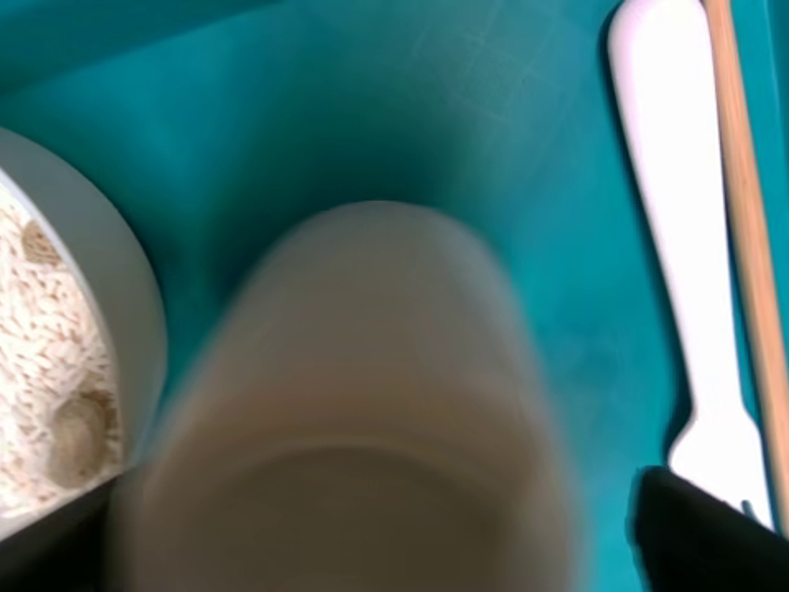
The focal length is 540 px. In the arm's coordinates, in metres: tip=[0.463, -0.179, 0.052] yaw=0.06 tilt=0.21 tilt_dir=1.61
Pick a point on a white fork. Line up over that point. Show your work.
White fork: at (659, 48)
Going straight down, the gripper lands at: (403, 376)
Offset right in the image ≈ 0.055 m
Offset up in the image ≈ 0.081 m
Image right, in the arm's axes = (cos(yaw), sin(yaw)) = (cos(0.06), sin(0.06)) = (0.998, 0.060)
Image up, in the arm's axes = (-sin(yaw), cos(yaw)) = (-0.060, 0.998)
Move = offset right * image right + offset up * image up = 0.055 * (0.998, 0.060) + 0.081 * (-0.060, 0.998) = (0.050, 0.084) m
Goal = tip + move = (0.463, -0.179) + (0.050, 0.084) = (0.513, -0.095) m
Distance to move = sqrt(0.050^2 + 0.084^2) = 0.098 m
Already lined up (within 0.02 m)? 0.098 >= 0.02, so no
